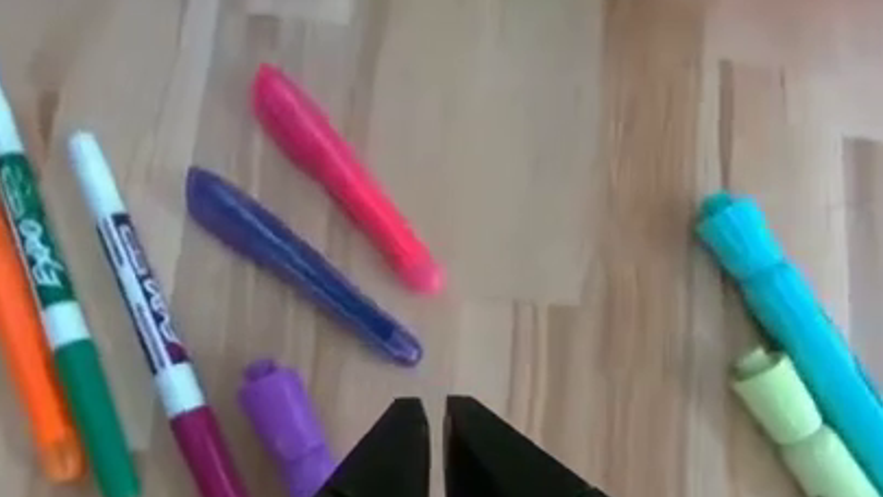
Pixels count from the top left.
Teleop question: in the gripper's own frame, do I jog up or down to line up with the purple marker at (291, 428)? down
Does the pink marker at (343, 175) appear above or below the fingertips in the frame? above
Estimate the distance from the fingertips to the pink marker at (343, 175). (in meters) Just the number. 0.123
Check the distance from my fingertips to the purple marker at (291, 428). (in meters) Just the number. 0.094
